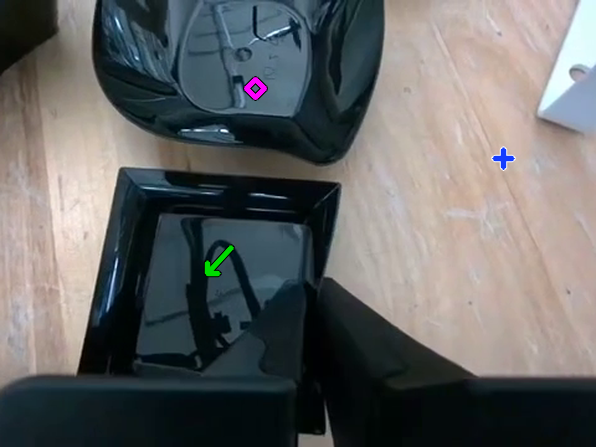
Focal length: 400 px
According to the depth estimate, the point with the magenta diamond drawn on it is 10.8 centimeters from the camera.
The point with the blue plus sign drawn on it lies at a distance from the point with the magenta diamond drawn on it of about 7.9 centimeters.
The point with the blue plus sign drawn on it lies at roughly 12.8 centimeters from the camera.
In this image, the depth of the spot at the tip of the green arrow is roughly 11.1 centimeters.
